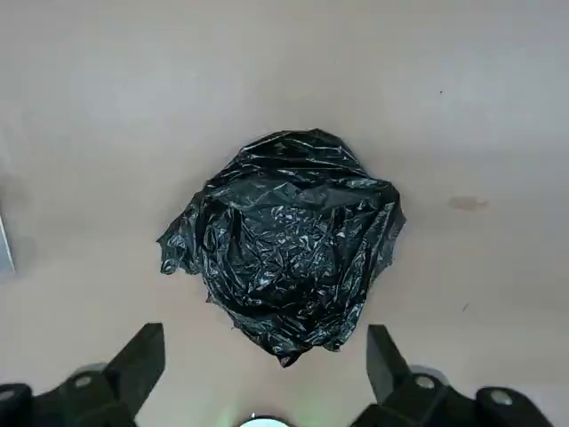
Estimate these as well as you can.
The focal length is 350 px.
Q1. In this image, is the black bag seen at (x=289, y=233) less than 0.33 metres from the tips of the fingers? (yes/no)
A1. no

